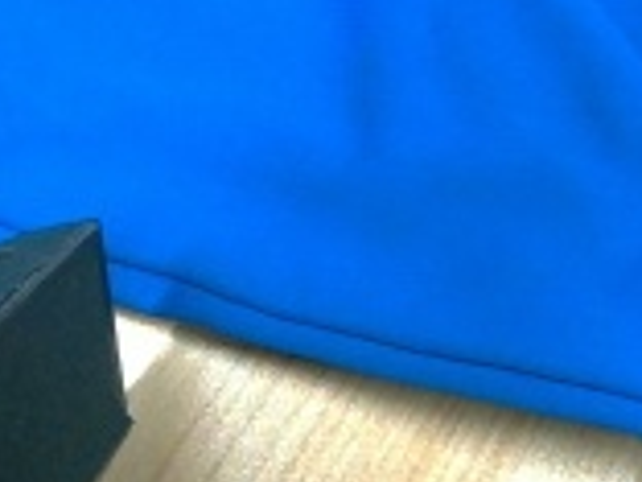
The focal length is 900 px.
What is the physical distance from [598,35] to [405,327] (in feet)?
0.147

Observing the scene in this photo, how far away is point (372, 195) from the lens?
10.5 centimetres

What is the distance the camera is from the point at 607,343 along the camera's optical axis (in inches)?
3.64

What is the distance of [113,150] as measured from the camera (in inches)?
4.45

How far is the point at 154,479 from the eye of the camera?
0.318 ft

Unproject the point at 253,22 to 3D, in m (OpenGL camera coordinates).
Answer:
(-0.008, 0.029, -0.121)

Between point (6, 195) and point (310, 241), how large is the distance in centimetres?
3.7

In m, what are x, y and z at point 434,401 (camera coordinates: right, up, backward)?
(0.012, -0.017, -0.094)

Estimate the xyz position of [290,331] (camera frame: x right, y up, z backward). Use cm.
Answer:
(-0.3, -1.0, -9.8)

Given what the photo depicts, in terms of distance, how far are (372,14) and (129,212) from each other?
0.040 metres

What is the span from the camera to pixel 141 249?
0.105 metres

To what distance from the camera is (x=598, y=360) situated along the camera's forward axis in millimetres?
92

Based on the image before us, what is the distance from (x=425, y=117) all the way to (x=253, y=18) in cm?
2.8

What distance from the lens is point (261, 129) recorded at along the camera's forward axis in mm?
112

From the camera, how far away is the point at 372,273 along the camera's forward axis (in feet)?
0.328

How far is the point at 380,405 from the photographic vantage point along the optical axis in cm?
9.5

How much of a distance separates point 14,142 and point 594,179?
0.070 m

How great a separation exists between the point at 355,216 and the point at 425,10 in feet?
0.107
